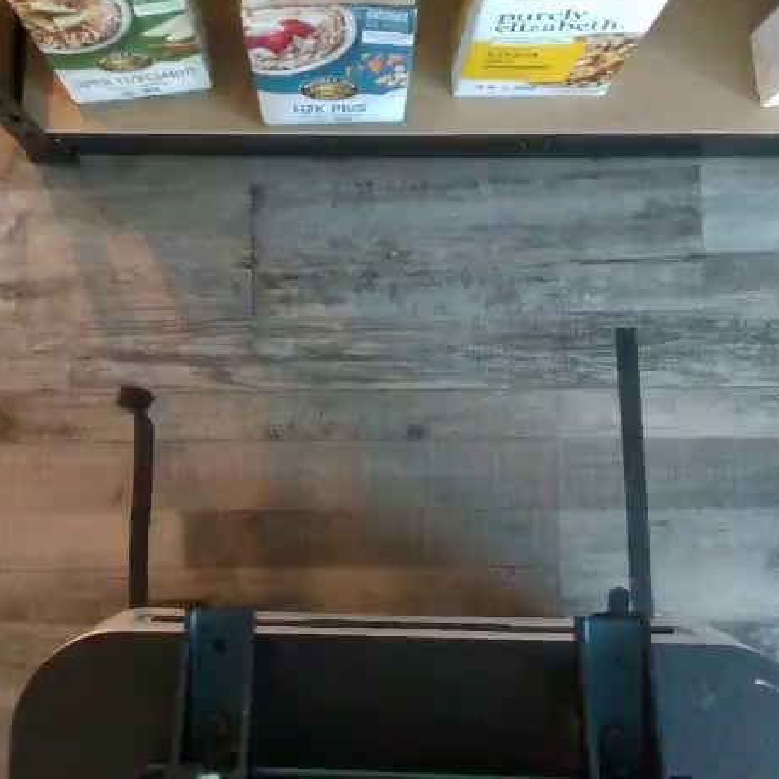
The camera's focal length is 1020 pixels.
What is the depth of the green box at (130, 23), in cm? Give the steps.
Real span ≈ 13.1 cm
Edge pixels: (29, 35), (198, 16)
Apparent span = √((198 - 29)² + (35 - 16)²) = 170 px
Depth = focal length · real span / apparent span = 1020 · 13.1 / 170 = 78.6 cm
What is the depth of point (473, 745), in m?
0.64
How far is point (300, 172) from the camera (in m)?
1.00
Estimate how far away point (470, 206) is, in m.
0.98
